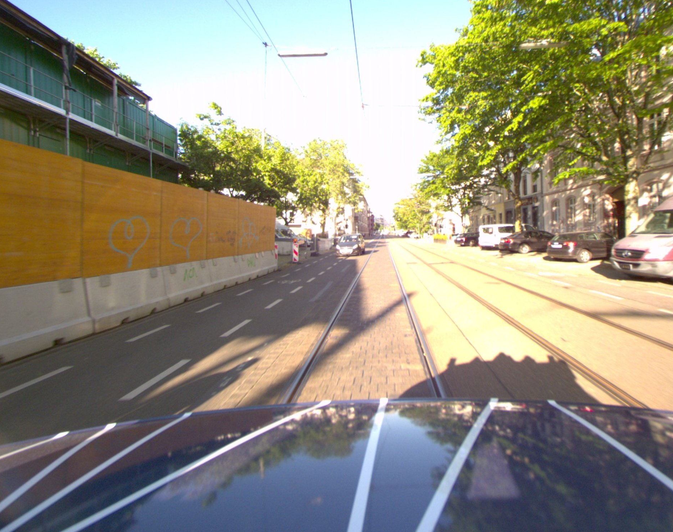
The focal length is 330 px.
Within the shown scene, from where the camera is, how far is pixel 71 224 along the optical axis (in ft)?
20.1

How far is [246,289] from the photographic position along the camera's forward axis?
1168 centimetres

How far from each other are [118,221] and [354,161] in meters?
61.5

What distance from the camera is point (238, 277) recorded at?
1219cm

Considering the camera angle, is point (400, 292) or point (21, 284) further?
point (400, 292)

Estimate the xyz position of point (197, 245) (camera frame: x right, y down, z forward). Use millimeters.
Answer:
(-3771, -604, 9839)

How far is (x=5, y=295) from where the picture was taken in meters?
5.29

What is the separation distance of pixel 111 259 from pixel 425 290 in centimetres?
712

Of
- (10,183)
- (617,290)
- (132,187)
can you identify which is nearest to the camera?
(10,183)

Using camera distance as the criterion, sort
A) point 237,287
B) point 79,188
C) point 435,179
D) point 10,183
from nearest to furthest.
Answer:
point 10,183, point 79,188, point 237,287, point 435,179

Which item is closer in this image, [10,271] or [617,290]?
[10,271]

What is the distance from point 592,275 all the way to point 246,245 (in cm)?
1275

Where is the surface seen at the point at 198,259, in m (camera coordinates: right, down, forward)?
(-3.79, -0.23, 9.96)

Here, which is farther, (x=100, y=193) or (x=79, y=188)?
(x=100, y=193)

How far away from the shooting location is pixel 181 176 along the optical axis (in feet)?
79.5

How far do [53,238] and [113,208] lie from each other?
1270mm

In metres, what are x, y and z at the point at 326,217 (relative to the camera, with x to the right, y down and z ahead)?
(-1.59, -10.58, 70.46)

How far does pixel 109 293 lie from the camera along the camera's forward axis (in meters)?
6.97

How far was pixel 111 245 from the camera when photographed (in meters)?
6.94

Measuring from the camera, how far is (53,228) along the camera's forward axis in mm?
5821

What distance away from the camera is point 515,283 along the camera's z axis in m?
9.25

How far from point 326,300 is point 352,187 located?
206 ft

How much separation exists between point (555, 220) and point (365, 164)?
1914 inches
